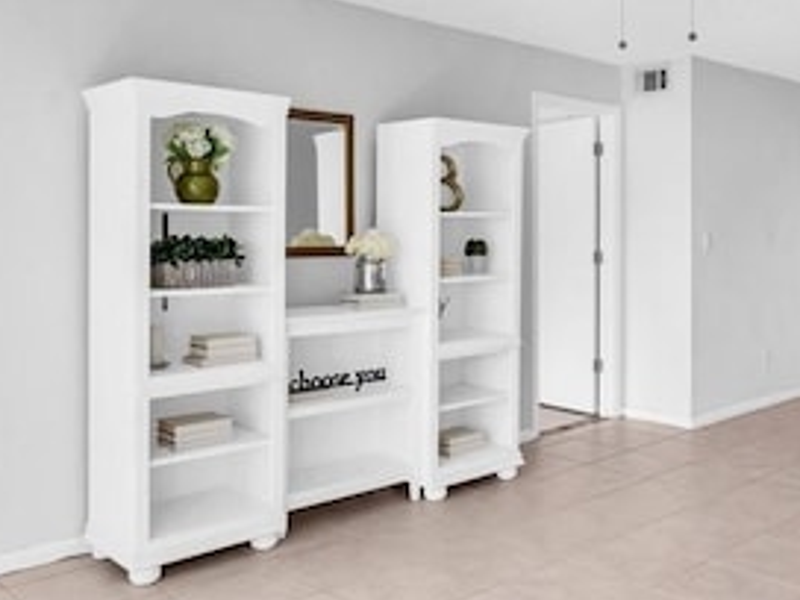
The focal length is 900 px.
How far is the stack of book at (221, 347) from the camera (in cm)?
357.6
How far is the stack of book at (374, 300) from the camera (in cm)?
423.8
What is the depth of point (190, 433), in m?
3.549
